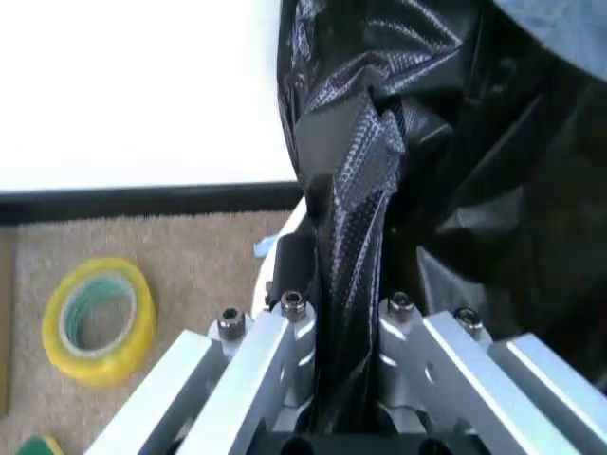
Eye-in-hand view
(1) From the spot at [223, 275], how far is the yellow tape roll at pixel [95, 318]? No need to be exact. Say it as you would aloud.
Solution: One hundred seventy-eight millimetres
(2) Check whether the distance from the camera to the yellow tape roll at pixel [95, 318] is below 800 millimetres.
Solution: Yes
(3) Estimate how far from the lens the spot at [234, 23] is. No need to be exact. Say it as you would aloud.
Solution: Three hundred twenty-eight millimetres
